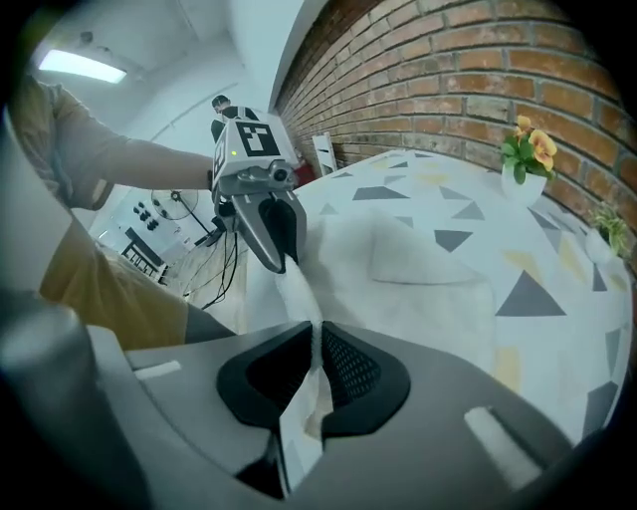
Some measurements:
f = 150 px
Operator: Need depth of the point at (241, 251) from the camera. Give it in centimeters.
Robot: 178.1 cm
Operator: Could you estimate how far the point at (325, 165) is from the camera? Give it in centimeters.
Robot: 112.1 cm
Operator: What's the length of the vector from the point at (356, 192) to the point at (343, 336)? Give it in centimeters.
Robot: 31.2 cm
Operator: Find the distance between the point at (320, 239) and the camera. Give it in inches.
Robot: 9.8 in
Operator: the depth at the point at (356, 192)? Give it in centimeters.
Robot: 32.5 cm
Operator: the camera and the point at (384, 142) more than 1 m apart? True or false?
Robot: false
